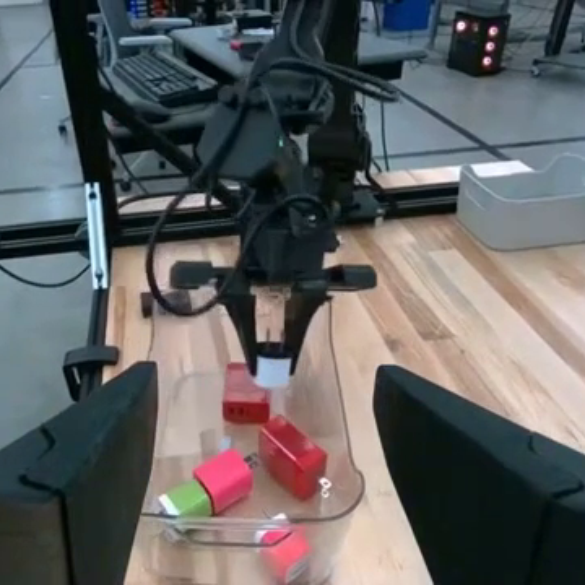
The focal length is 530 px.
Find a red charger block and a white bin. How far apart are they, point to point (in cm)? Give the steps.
Red charger block: at (291, 455), depth ≈ 42.6 cm
White bin: at (551, 205), depth ≈ 71.2 cm
Difference in the image plane ≈ 46.9 cm
Depth difference = 71.2 - 42.6 = 28.6 cm
Total distance = sqrt(difference in the image plane^2 + depth difference^2) = sqrt(46.9^2 + 28.6^2) = 54.9 cm
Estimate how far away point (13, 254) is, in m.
0.809
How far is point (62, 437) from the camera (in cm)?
7.2
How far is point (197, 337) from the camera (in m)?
0.633
